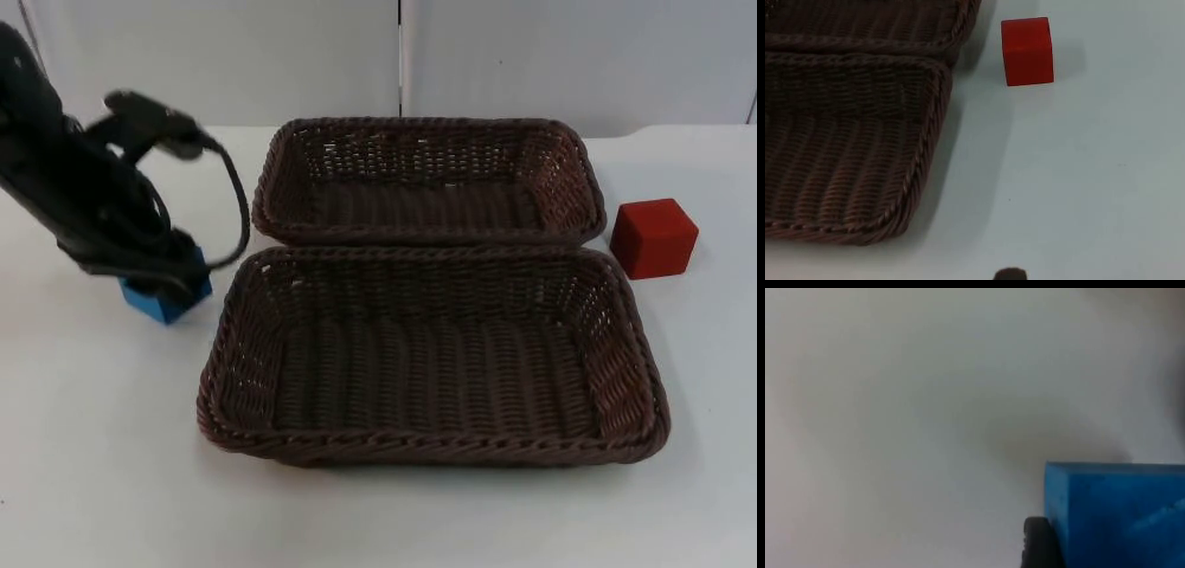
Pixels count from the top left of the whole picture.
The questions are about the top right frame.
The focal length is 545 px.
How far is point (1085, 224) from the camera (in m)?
0.459
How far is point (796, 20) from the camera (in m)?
0.640
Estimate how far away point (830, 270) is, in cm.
44.3
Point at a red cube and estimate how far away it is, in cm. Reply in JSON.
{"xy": [1027, 51], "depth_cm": 54.0}
